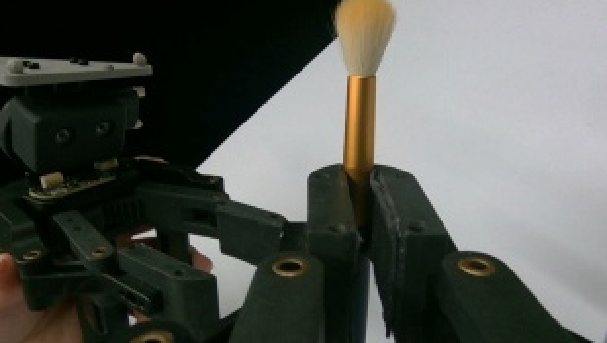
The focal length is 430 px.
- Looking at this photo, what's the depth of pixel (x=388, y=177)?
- Looks like 0.085 m.
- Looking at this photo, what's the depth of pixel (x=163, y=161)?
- Looks like 0.233 m.
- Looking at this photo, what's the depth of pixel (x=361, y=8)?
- Looks like 0.077 m.
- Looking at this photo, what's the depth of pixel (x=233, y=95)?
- Looks like 1.135 m.
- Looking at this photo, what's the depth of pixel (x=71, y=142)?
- Looks like 0.208 m.
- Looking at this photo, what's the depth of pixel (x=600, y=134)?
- Looks like 0.232 m.
